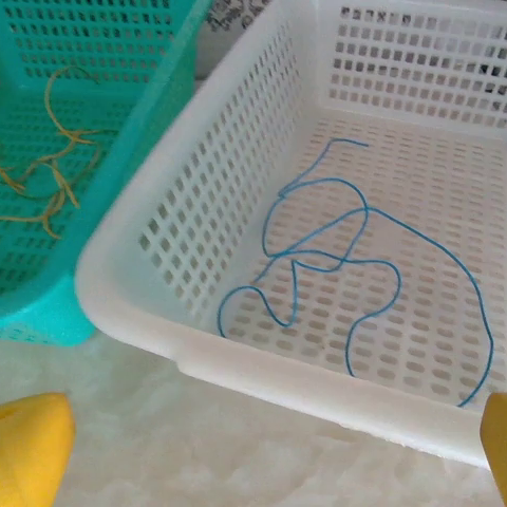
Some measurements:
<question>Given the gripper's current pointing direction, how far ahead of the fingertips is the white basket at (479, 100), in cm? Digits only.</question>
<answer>32.0</answer>
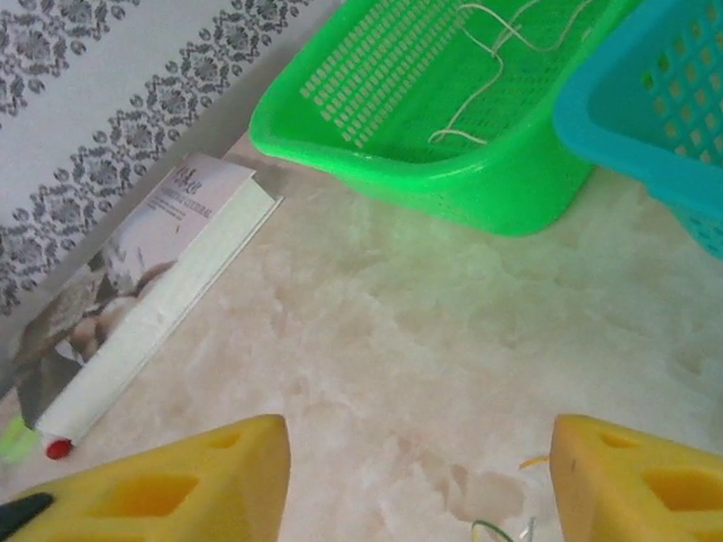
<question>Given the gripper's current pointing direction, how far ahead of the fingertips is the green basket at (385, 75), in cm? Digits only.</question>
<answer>39.3</answer>
